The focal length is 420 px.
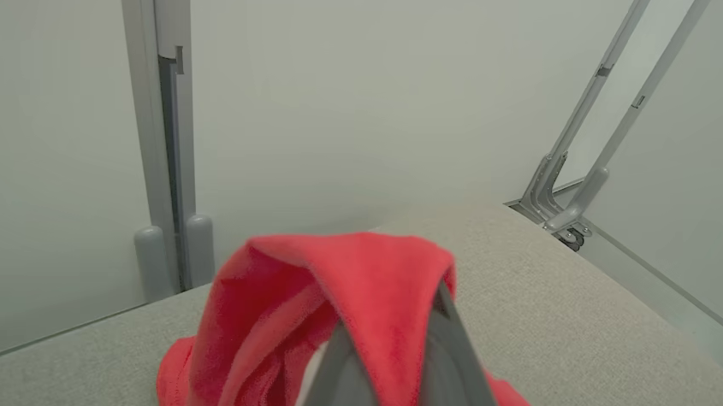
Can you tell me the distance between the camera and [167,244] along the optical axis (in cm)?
67.4

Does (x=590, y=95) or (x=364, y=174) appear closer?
(x=364, y=174)

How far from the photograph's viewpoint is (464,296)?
16.78 inches

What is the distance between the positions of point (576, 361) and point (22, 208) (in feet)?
2.14

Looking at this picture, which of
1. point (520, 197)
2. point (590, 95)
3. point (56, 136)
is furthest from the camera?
point (520, 197)

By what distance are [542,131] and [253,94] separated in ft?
2.46

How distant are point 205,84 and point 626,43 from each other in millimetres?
915

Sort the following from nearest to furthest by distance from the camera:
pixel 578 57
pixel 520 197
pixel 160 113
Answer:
pixel 160 113 → pixel 578 57 → pixel 520 197

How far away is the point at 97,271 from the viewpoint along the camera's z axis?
0.64 meters

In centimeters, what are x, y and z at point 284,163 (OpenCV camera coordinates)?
(-12.3, -6.3, 70.2)

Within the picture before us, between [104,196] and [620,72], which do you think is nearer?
[104,196]

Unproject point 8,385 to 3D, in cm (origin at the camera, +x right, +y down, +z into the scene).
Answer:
(-24.0, 12.4, 29.3)

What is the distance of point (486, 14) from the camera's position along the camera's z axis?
71.5 centimetres

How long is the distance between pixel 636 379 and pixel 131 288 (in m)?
0.70

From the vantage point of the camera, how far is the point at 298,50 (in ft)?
1.94

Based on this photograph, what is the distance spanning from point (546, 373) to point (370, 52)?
1.664 ft

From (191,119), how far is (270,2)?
18.1cm

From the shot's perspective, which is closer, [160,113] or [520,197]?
[160,113]

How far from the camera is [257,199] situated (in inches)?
28.41

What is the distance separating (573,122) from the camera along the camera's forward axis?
3.468 ft

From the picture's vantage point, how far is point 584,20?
0.85m

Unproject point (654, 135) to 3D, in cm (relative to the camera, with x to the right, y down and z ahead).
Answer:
(66.7, -15.6, 88.9)

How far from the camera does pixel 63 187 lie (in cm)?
54.5
